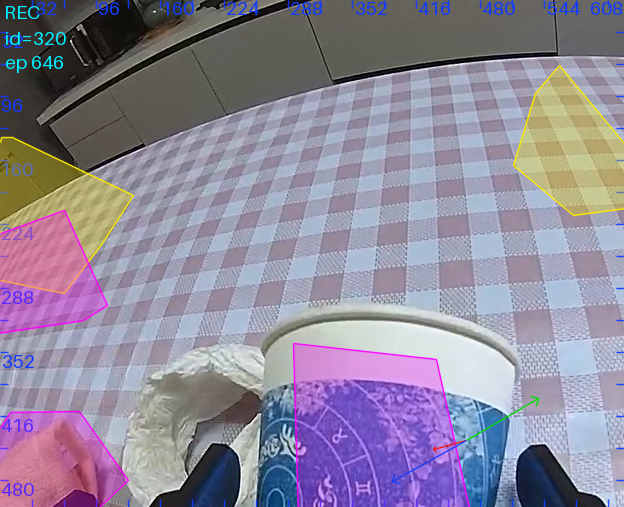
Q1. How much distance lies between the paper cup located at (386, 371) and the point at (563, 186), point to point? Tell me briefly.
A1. Approximately 16.1 centimetres.

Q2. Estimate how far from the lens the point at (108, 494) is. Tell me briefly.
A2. Roughly 16.4 centimetres from the viewpoint.

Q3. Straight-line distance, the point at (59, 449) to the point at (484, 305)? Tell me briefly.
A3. That's roughly 18.7 centimetres.

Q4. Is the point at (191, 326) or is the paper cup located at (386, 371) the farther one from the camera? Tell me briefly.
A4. The point at (191, 326), by depth.

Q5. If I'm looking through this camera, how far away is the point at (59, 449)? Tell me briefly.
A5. I'd say 14.7 centimetres.

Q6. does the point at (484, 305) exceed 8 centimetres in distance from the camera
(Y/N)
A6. Y

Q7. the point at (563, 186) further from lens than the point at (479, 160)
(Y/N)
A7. N

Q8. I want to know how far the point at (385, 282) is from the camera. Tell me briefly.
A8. 18.7 centimetres.

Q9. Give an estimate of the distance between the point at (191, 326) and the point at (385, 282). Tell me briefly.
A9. That's roughly 10.1 centimetres.

